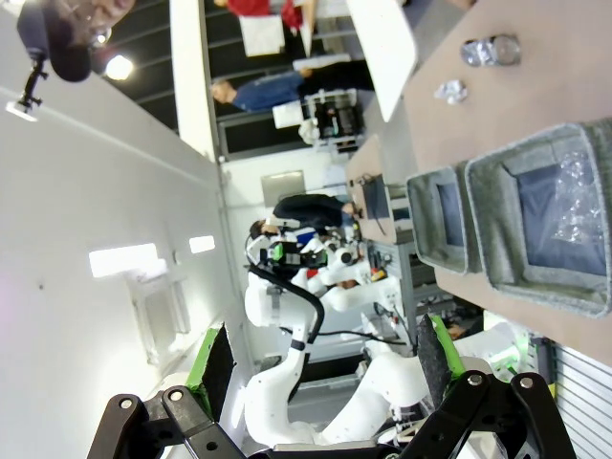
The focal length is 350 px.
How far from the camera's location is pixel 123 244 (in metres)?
2.565

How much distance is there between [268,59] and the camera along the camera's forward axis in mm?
6030

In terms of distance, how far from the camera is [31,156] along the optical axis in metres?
1.550

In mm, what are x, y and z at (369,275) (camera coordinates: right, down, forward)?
(422, 241, 2229)

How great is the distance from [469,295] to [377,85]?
46.96 inches

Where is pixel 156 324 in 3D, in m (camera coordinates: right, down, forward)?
(-1.294, 0.755, 2.832)

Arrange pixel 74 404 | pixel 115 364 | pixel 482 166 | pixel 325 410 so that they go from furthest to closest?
pixel 325 410 → pixel 115 364 → pixel 74 404 → pixel 482 166

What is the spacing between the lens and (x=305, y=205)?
296.8 centimetres

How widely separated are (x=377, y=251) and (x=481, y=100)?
1.780 m

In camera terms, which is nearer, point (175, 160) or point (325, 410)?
point (175, 160)

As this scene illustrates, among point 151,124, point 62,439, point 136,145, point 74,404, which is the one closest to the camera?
point 62,439

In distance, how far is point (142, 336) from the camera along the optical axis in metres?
2.547

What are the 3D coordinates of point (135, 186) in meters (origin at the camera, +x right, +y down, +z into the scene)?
(-1.530, -0.467, 2.915)

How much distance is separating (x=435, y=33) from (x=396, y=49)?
44.16 inches

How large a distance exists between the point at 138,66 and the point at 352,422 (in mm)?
6655

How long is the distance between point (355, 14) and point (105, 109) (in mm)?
2115

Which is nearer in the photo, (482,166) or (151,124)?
(482,166)

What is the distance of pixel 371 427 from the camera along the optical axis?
2.494 feet

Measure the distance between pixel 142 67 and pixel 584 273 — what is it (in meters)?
6.822

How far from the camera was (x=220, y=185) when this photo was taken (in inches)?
234.43

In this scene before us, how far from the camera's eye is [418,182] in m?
0.875

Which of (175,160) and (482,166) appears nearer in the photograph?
(482,166)

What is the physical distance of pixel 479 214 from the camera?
1.760 feet
